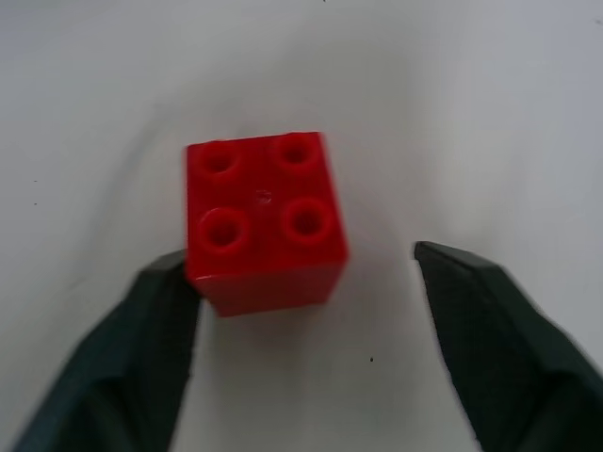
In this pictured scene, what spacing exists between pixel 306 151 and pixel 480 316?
5.4 centimetres

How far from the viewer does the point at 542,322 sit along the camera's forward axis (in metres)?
0.064

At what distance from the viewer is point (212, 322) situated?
107 millimetres

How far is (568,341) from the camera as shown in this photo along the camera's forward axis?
6.1 centimetres

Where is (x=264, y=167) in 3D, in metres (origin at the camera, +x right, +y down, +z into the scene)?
(-0.008, -0.014, 0.090)

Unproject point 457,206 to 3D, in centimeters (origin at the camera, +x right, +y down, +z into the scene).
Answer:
(5.3, -0.6, 12.4)

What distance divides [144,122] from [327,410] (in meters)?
0.115

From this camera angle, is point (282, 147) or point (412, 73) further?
point (412, 73)

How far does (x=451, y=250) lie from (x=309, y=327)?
0.044 meters

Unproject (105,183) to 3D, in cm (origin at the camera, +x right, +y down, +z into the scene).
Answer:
(-6.5, -1.4, 12.7)

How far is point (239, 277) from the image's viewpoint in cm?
8.1

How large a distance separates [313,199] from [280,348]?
46 millimetres

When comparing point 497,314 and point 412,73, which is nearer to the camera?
point 497,314

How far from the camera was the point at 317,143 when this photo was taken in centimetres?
9.2

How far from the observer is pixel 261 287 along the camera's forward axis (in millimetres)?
91

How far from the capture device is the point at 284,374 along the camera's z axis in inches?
3.99

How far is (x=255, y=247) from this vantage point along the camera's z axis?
3.22 inches

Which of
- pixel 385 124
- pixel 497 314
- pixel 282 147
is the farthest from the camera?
pixel 385 124

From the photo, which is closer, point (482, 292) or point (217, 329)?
point (482, 292)

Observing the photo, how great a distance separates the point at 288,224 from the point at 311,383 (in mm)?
47

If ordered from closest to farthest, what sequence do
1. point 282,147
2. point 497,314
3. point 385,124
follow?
point 497,314 < point 282,147 < point 385,124

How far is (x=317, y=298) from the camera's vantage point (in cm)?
10.1
